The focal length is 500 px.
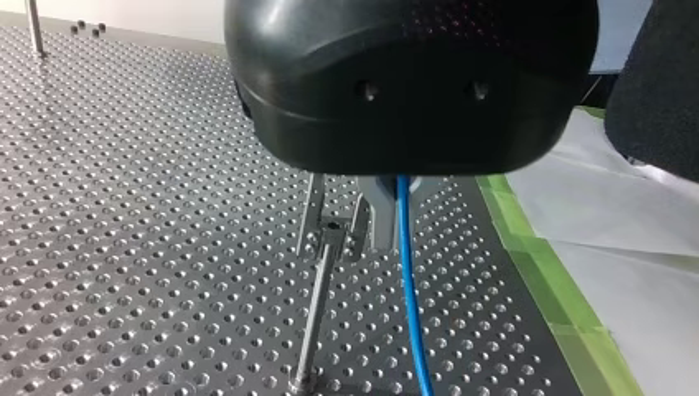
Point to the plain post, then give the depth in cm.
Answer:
[319, 304], 27.0 cm

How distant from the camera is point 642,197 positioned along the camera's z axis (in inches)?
26.42

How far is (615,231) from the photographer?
553mm

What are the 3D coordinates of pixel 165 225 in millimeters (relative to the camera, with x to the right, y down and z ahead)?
(-157, 10, 416)

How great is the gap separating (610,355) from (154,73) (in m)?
0.615

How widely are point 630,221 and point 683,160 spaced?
24.8cm

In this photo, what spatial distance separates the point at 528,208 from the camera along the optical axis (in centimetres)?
55.0

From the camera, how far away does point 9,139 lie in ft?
1.560

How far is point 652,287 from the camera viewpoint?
47.2 centimetres

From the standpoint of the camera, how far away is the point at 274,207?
0.463 meters

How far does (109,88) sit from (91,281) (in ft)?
1.119

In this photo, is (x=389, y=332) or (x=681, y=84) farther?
(x=681, y=84)

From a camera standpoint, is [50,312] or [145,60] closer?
[50,312]

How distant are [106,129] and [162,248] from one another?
209mm

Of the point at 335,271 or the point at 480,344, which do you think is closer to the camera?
the point at 480,344

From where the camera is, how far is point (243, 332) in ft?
1.115

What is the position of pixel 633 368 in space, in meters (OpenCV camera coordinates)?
(0.208, 0.116, 0.376)

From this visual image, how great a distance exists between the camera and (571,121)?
0.847 meters
